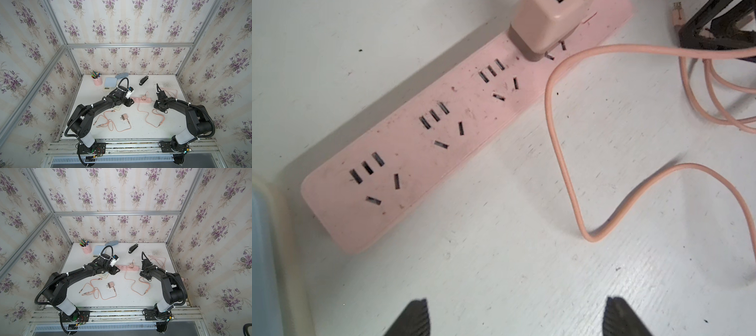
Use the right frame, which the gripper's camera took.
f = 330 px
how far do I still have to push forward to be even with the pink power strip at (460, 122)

0.104 m.

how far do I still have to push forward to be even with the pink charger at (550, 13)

0.109 m.

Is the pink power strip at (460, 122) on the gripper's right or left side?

Left.

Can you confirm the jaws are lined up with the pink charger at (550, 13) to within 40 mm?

No.

